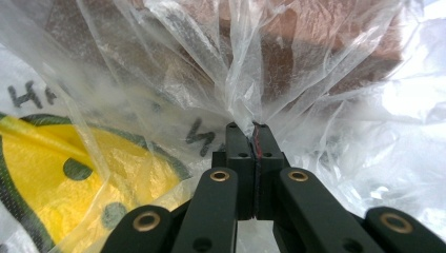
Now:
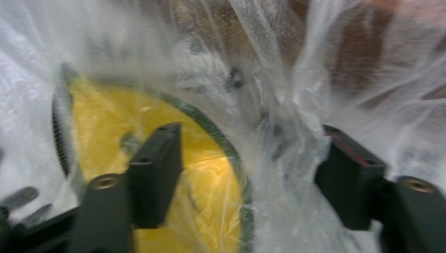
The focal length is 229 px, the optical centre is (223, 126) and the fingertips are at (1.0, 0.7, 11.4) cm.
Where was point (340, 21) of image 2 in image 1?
[257, 36]
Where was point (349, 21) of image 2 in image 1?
[265, 36]
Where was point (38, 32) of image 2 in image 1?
out of view
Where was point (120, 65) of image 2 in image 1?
[48, 107]
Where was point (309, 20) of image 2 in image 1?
[232, 38]
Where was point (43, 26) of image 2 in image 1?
out of view
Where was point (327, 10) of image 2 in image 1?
[247, 28]
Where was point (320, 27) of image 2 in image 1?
[243, 43]
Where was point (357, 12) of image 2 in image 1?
[272, 26]
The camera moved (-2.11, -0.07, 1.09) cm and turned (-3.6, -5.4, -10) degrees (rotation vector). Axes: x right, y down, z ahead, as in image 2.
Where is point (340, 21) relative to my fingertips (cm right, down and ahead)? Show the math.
Match in image 1: (257, 36)
Lens distortion: small
Without the rotation = (257, 36) rotated by (3.6, 5.4, 10) degrees = (298, 26)
Parallax in x = 298 − 340 = -42 px
Pixels from centre = 298 − 223 = 75 px
Depth = (focal length × move right − pixels from centre × move ahead) / parallax = (229 × (-2.11) − 75 × 1.09) / (-42) = (-483.19 − 81.75) / (-42) = -564.94 / (-42) = 13.5 cm
Right of the camera ≈ 7.0 cm
Down from the camera ≈ -6.3 cm
From the fingertips = (right, down, depth) − fingertips = (7.0, -6.3, 13.5) − (1.0, 0.7, 11.4) = (6.0, -7.0, 2.1) cm
Between the fingers? no
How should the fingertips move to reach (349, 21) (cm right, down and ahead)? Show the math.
Match in image 1: (265, 36)
Lens distortion: small
Without the rotation = (265, 36) rotated by (3.6, 5.4, 10) degrees = (306, 28)
Parallax in x = 306 − 349 = -43 px
Pixels from centre = 306 − 223 = 83 px
Depth = (focal length × move right − pixels from centre × move ahead) / parallax = (229 × (-2.11) − 83 × 1.09) / (-43) = (-483.19 − 90.47) / (-43) = -573.66 / (-43) = 13.3 cm
Right of the camera = (x − centre x) × depth / focal length = (349 − 223) × 13.3 / 229 = 7.3 cm
Down from the camera = (y − centre y) × depth / focal length = (21 − 126) × 13.3 / 229 = -6.1 cm
From the fingertips = (right, down, depth) − fingertips = (7.3, -6.1, 13.3) − (1.0, 0.7, 11.4) = (6.3, -6.8, 1.9) cm
Between the fingers? no
